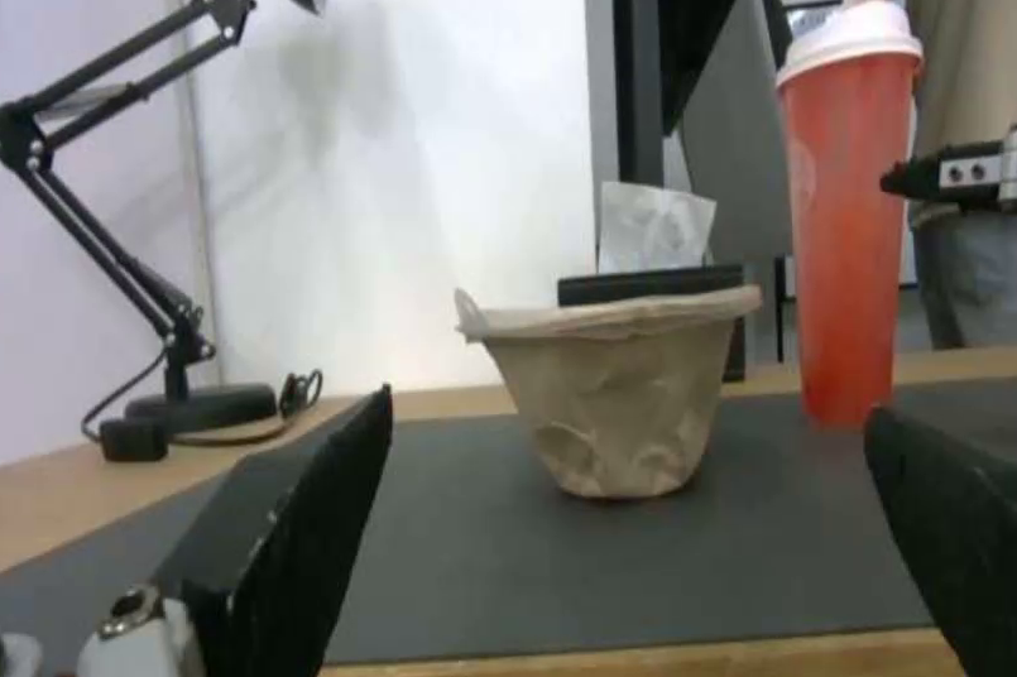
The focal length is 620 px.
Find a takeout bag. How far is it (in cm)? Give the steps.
Location: (610, 382)
Edge pixels: (607, 303), (611, 498)
Size in pixels = √((611 - 607)² + (498 - 303)²) = 195 px
True size ≈ 8.2 cm
Depth = focal length · true size / size in pixels = 620 · 8.2 / 195 = 26.1 cm
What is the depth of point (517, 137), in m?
0.813
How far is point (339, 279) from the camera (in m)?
0.842
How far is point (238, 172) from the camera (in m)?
0.833
